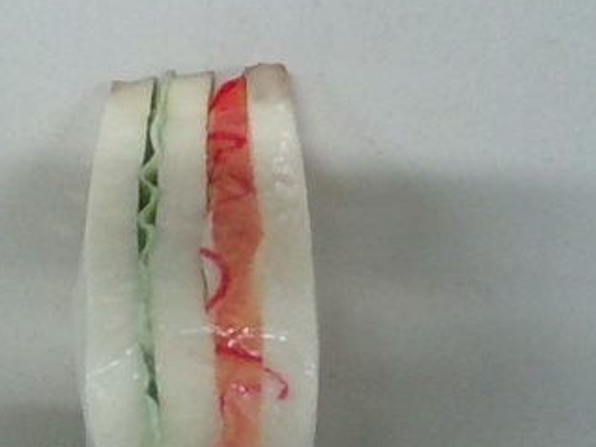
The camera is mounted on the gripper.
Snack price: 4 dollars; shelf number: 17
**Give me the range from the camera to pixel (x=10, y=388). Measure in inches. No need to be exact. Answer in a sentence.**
The z-distance from the camera to pixel (x=10, y=388) is 8 inches.

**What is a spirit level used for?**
It is used to check whether a surface is perfectly horizontal or vertical.

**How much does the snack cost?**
4 dollars

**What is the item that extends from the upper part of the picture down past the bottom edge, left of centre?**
A wrapped sandwich

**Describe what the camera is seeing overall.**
A layered sandwich with pale bread stands on a plain light grey surface, running off the bottom of the picture. Green and orange-red fillings show between the slices, and clear plastic seems to cover it. A soft shadow darkens the surface to either side.

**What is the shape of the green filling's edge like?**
Wavy and ruffled

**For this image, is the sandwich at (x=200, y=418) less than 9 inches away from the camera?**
yes

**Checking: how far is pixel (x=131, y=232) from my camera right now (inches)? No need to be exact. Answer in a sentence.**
The camera is separated from pixel (x=131, y=232) by 6 inches.

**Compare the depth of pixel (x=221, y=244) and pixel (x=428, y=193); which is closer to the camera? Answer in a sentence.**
Looking at pixel (x=221, y=244) and pixel (x=428, y=193), the camera sits closer to pixel (x=221, y=244).

